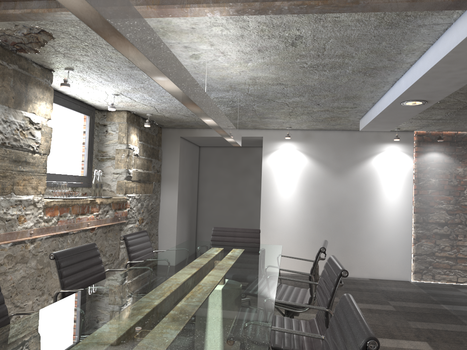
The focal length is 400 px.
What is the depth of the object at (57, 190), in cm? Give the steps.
Opposite edges: (48, 190), (68, 190)
Real span: about 18.6 cm
Apparent span = 68 - 48 = 20 px
Distance from the camera = focal length * real span / apparent span = 400 * 18.6 / 20 = 372.0 cm
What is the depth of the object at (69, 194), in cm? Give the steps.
Opposite edges: (61, 193), (79, 193)
Real span: about 17.6 cm
Apparent span = 79 - 61 = 18 px
Distance from the camera = focal length * real span / apparent span = 400 * 17.6 / 18 = 391.1 cm
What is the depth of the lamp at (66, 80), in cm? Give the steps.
Opposite edges: (68, 67), (64, 88)
Real span: about 17.3 cm
Apparent span = sqrt((68 - 64)^2 + (88 - 67)^2) = 21 px
Distance from the camera = focal length * real span / apparent span = 400 * 17.3 / 21 = 329.5 cm
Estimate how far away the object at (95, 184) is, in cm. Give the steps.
Opposite edges: (97, 169), (94, 197)
Real span: about 29.7 cm
Apparent span = sqrt((97 - 94)^2 + (197 - 169)^2) = 28 px
Distance from the camera = focal length * real span / apparent span = 400 * 29.7 / 28 = 424.3 cm
